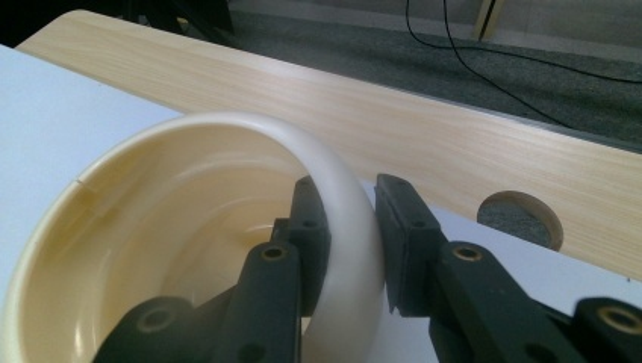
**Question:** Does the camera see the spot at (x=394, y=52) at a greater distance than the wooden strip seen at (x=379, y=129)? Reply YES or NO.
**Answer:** YES

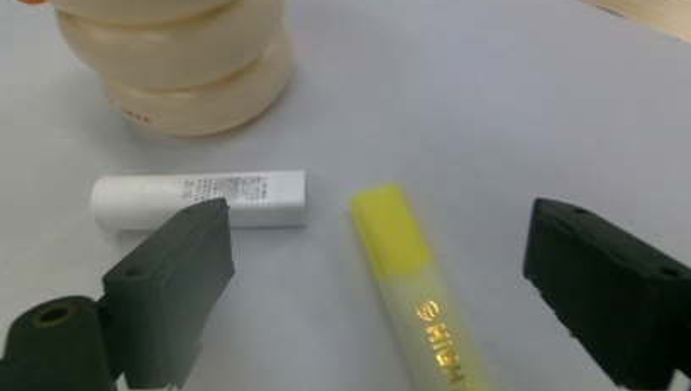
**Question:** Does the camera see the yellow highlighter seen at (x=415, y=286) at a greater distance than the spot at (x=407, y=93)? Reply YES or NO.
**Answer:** NO

